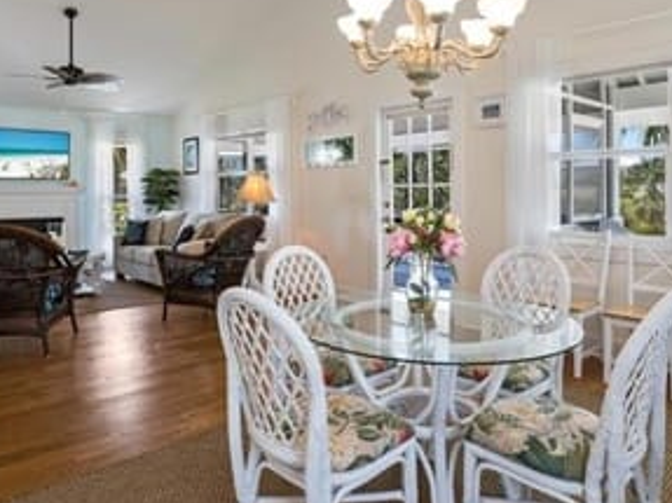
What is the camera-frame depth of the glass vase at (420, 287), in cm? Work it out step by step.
Edge pixels: (425, 256), (420, 323)
Actual span parallel to the image plane ~ 27.5 cm
Span in pixels = sqrt((425 - 420)**2 + (323 - 256)**2) = 67 px
Focal length ~ 560 px
Distance from the camera = focal length * actual span / span in pixels = 560 * 27.5 / 67 = 229.9 cm
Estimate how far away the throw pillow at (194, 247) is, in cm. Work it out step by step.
Edge pixels: (176, 250), (213, 240)
Actual span parallel to the image plane ~ 41.9 cm
Span in pixels = sqrt((213 - 176)**2 + (250 - 240)**2) = 38 px
Distance from the camera = focal length * actual span / span in pixels = 560 * 41.9 / 38 = 617.5 cm
